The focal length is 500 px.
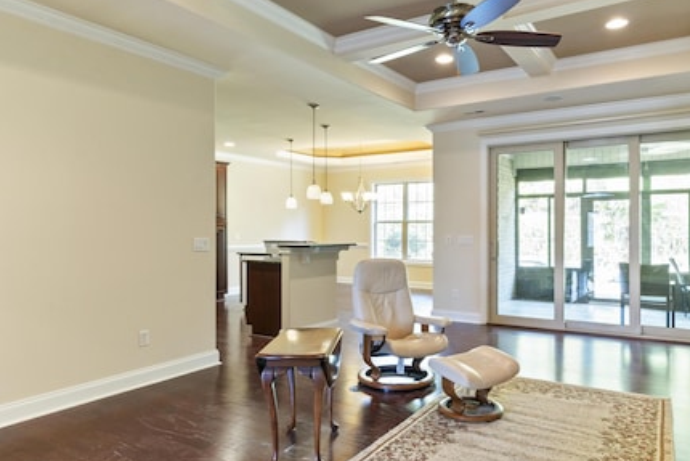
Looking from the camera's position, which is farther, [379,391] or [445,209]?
[445,209]

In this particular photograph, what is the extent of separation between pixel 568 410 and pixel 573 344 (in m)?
2.21

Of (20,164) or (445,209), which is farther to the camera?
(445,209)

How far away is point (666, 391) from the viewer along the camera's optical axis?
11.9ft

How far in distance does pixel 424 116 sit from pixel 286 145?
3324 mm

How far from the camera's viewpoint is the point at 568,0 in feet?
11.8

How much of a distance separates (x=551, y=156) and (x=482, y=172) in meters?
0.89

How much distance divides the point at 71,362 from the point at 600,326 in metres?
5.53

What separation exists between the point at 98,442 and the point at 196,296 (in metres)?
1.73

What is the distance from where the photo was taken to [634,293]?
5620mm

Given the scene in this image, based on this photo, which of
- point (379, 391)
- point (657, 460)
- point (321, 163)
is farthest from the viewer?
point (321, 163)

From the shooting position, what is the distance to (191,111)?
4.59 metres

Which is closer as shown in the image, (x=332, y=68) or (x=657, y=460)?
(x=657, y=460)

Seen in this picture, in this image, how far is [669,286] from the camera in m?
5.43

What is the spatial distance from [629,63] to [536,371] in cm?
320

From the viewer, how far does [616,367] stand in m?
4.31

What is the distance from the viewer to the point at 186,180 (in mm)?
4548

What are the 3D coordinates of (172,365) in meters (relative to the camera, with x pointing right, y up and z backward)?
(-1.47, -1.17, -4.38)

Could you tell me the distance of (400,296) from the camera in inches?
169

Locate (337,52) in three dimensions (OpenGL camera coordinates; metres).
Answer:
(-0.05, 1.69, -4.80)

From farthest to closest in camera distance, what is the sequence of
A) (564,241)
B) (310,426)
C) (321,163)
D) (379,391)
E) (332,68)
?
(321,163)
(564,241)
(332,68)
(379,391)
(310,426)

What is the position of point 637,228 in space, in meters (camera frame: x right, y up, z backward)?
(3.44, 0.02, -5.58)

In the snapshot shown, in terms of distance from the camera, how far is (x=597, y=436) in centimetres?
284
